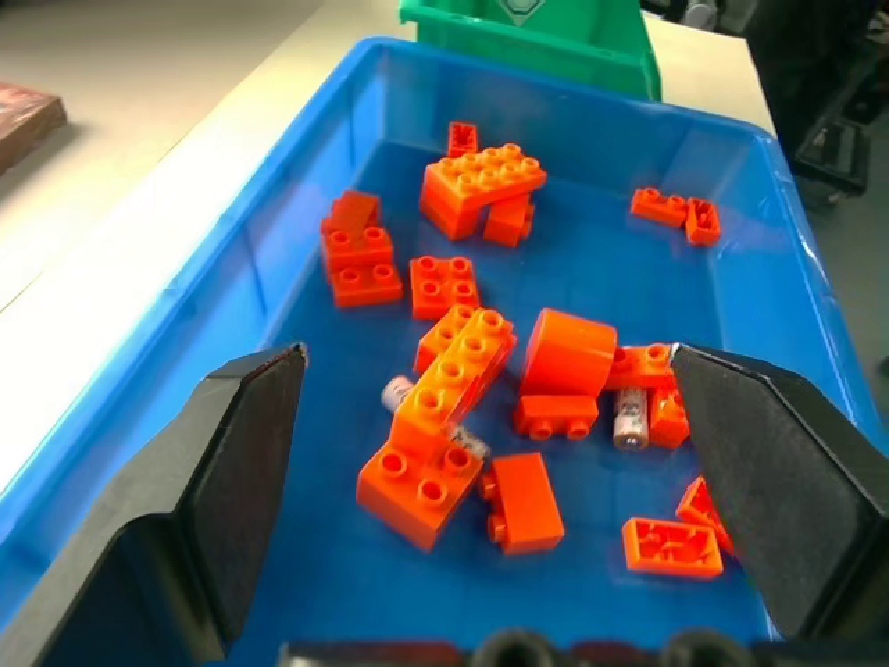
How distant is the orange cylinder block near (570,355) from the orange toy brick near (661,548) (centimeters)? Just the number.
7.3
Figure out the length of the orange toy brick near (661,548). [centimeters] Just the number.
3.2
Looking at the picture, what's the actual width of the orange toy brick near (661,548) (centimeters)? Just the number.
1.7
